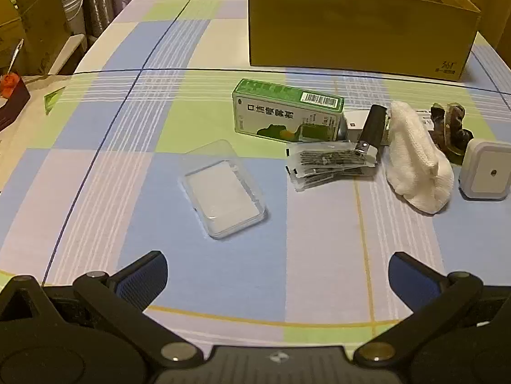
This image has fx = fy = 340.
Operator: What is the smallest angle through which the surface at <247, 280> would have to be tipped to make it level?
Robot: 0°
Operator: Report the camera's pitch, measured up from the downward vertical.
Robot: 37°
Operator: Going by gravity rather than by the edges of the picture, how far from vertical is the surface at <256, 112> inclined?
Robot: 2°
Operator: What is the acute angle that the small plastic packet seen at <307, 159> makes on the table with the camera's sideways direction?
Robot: 3°
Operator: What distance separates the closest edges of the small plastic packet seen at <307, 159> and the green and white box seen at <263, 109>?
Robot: 1.3 centimeters
